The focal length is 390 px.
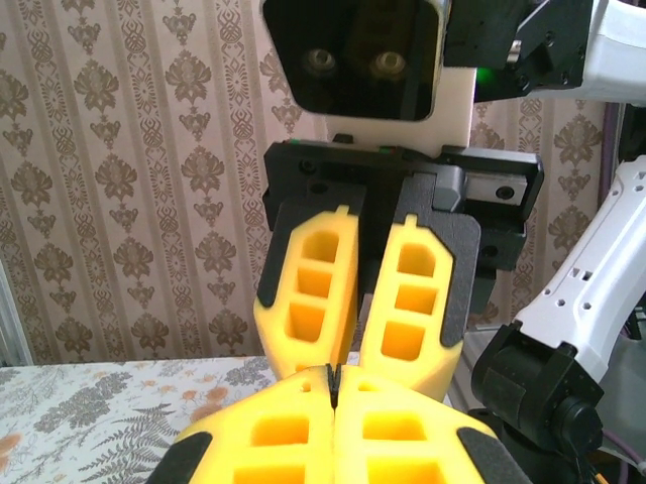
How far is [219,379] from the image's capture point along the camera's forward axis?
22.36 inches

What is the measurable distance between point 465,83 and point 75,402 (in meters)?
0.635

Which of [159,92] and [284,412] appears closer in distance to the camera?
[284,412]

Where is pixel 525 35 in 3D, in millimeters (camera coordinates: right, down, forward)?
(97, -101, 190)

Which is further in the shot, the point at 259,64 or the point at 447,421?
the point at 259,64

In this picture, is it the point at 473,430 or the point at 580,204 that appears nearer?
the point at 473,430

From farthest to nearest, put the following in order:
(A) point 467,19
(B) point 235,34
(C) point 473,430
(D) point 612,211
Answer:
1. (B) point 235,34
2. (D) point 612,211
3. (A) point 467,19
4. (C) point 473,430

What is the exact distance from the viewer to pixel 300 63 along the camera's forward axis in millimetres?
101

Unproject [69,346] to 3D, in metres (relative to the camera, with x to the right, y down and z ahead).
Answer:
(-0.465, 0.188, 0.704)

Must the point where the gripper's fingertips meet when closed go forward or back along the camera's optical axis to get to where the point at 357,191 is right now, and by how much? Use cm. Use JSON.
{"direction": "forward", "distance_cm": 3.7}

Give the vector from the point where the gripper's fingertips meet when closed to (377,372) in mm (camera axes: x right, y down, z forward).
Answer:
(11, -1, 7)

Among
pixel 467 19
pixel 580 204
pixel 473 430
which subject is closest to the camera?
pixel 473 430

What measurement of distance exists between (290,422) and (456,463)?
0.030 m

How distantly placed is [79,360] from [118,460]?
1.173ft

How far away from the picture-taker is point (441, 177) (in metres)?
0.126

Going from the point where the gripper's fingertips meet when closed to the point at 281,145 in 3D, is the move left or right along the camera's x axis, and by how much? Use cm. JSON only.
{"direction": "left", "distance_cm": 1.8}

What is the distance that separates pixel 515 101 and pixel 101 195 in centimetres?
64.5

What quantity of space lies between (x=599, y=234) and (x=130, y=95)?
615mm

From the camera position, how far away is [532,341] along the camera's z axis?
314 mm

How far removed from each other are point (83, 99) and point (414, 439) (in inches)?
26.96

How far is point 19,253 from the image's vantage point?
2.156 feet

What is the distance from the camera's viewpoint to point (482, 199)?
0.140 m

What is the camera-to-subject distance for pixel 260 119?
580 millimetres

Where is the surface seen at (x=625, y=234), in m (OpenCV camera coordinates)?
(0.242, -0.007, 0.315)

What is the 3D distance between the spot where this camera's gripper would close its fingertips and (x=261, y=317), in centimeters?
3.0

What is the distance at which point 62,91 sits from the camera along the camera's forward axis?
1.906 feet

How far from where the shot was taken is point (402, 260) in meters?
0.118
